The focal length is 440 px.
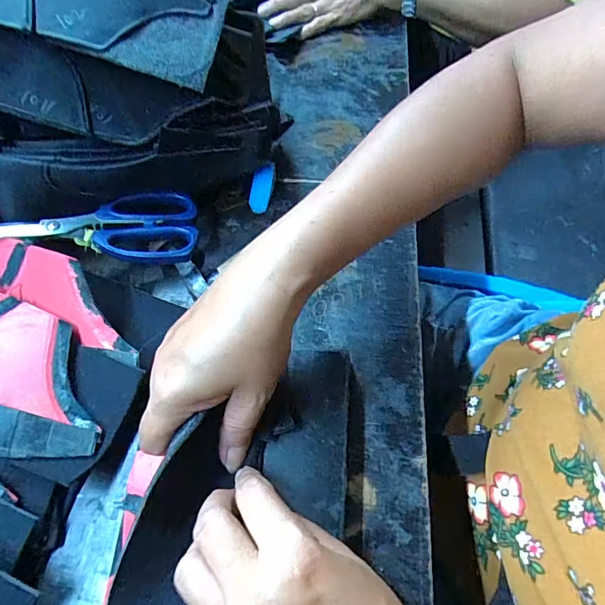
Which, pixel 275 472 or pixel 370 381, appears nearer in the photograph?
pixel 275 472

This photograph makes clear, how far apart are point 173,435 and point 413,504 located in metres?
0.16

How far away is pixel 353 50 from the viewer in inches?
21.50

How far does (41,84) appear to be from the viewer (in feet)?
1.02

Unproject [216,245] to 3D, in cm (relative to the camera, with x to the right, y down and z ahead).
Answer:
(-7.7, -5.1, 39.8)

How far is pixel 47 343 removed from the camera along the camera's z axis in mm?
316

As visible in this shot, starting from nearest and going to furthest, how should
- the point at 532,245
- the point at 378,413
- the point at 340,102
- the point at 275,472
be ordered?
the point at 275,472
the point at 378,413
the point at 340,102
the point at 532,245

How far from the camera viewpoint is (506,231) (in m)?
0.67

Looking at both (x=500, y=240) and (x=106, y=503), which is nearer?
(x=106, y=503)

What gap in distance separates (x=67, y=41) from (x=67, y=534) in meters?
0.32

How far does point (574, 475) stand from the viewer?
0.24m

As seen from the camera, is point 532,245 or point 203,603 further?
point 532,245

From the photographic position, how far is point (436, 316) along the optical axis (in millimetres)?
489

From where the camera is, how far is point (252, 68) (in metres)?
0.41

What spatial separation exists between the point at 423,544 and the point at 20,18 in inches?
16.27

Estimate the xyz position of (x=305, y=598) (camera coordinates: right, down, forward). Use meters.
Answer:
(0.001, 0.126, 0.187)

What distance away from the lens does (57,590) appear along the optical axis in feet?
0.89

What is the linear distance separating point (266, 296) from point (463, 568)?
0.903 feet

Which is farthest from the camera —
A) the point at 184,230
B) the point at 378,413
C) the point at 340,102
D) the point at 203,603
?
the point at 340,102

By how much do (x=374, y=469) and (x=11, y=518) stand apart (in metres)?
0.23

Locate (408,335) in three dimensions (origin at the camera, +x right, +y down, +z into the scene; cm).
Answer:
(8.2, 2.6, 34.4)

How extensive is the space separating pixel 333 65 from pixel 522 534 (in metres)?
0.51

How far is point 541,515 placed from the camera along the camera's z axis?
0.25m
